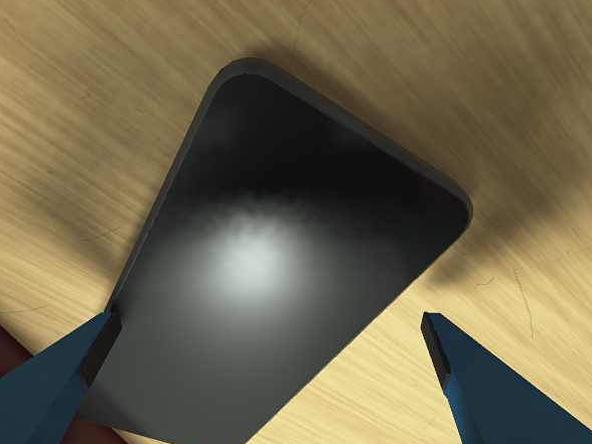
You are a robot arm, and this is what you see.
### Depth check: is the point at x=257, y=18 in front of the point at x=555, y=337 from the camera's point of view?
yep

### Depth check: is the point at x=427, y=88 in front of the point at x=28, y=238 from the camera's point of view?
yep

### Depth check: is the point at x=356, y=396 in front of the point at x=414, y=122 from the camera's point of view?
nope

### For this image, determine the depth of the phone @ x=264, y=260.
10.6 cm

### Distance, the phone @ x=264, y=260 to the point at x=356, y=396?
8.5 cm

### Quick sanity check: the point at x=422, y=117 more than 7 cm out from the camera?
yep

